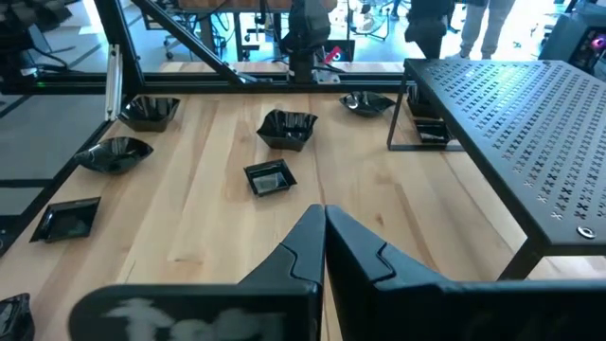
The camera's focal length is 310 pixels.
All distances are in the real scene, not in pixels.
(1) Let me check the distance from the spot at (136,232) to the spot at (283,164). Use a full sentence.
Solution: In the real scene, the spot at (136,232) and the spot at (283,164) are separated by 214 mm, point to point.
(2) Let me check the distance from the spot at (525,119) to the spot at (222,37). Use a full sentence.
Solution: In the real scene, the spot at (525,119) and the spot at (222,37) are separated by 2549 mm, point to point.
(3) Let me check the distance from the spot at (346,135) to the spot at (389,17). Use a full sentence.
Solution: In the real scene, the spot at (346,135) and the spot at (389,17) are separated by 3720 mm, point to point.
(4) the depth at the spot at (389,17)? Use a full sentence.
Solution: The estimated depth of the spot at (389,17) from the camera is 3683 mm.
